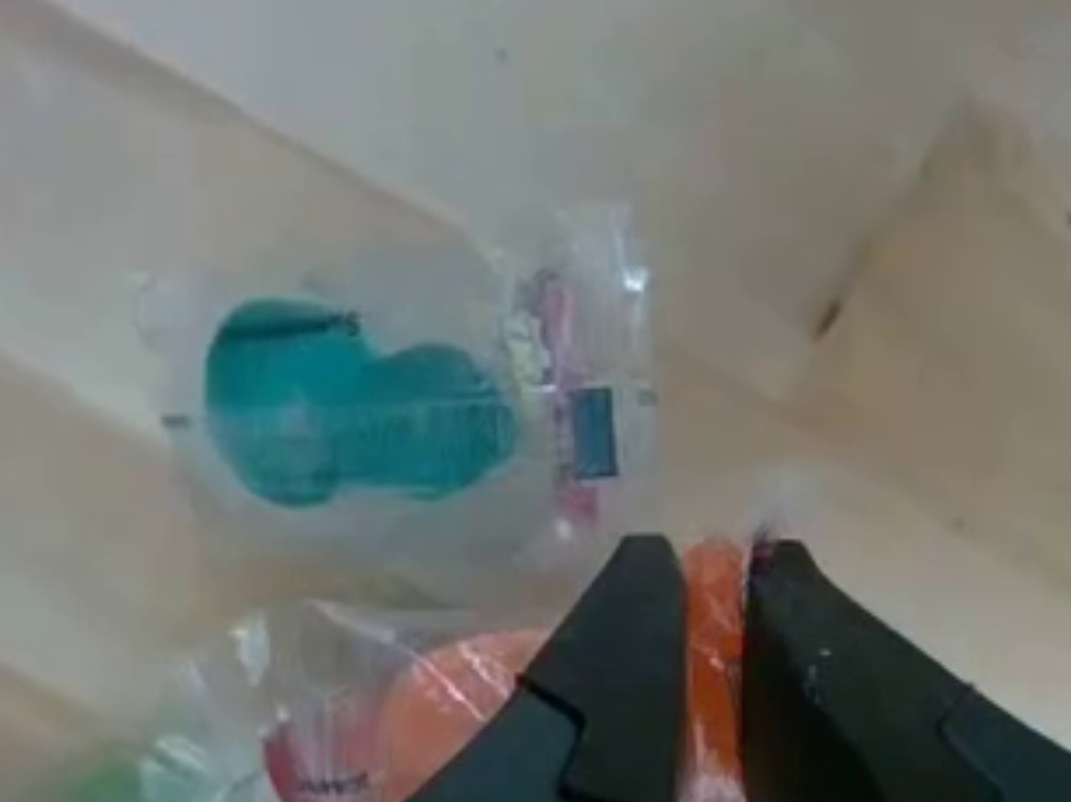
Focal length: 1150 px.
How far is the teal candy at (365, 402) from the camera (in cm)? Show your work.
Physical span: about 4.2 cm
Endpoints: (204, 402), (512, 402)
Span in pixels = 512 - 204 = 308 px
Distance from the camera = focal length * physical span / span in pixels = 1150 * 4.2 / 308 = 15.7 cm
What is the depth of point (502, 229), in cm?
14.1
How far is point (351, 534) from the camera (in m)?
0.152
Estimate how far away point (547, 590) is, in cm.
15.0
